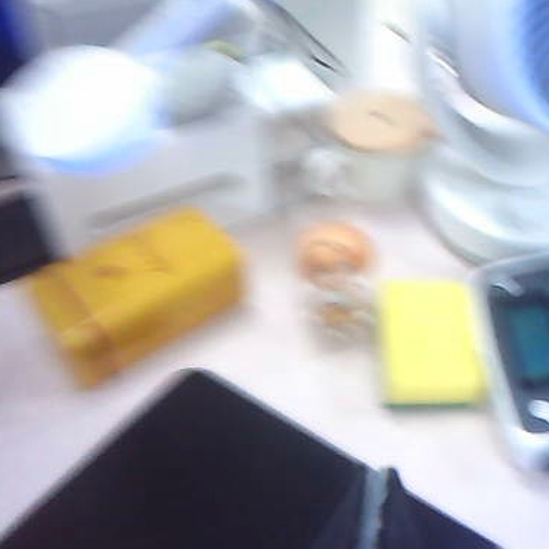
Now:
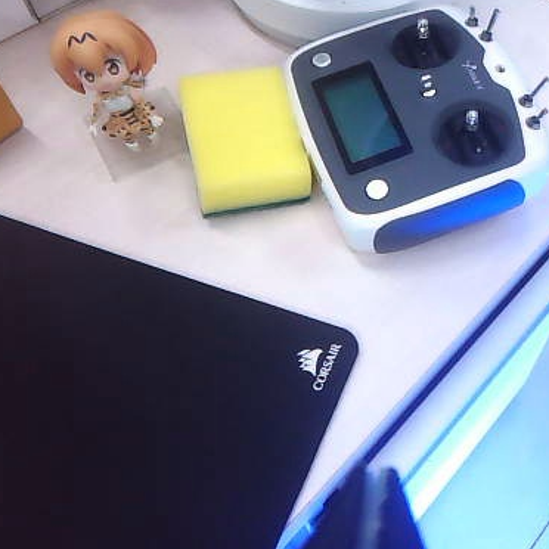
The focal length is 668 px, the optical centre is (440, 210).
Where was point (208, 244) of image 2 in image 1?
[383, 433]
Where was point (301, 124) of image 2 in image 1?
[481, 338]
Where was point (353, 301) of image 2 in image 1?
[508, 516]
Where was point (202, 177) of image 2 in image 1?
[392, 373]
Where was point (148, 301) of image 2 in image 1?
[327, 479]
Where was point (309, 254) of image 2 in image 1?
[470, 459]
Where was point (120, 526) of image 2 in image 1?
out of view
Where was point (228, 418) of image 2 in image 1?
out of view
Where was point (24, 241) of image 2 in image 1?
[233, 402]
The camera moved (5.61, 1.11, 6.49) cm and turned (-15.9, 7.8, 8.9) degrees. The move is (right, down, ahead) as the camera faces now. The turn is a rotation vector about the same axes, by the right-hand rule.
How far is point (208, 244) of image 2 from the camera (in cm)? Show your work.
Match in image 1: (383, 433)
Lens distortion: small
With the camera's turn undone = (383, 433) rotated by (15.9, -7.8, -8.9) degrees = (315, 255)
Disparity in x = 315 - 208 = 107 px
Pixels from centre = 315 - 440 = -125 px
Depth = (focal length * move right - pixels from centre * move ahead) / disparity = (668 * 5.61 - (-125) * 6.49) / 107 = (3747.48 - (-811.25)) / 107 = 4558.73 / 107 = 42.6 cm
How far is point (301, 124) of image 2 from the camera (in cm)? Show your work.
Match in image 1: (481, 338)
Lens distortion: small
With the camera's turn undone = (481, 338) rotated by (15.9, -7.8, -8.9) degrees = (394, 151)
Disparity in x = 394 - 301 = 93 px
Pixels from centre = 394 - 440 = -46 px
Depth = (focal length * move right - pixels from centre * move ahead) / disparity = (668 * 5.61 - (-46) * 6.49) / 93 = (3747.48 - (-298.54)) / 93 = 4046.02 / 93 = 43.5 cm
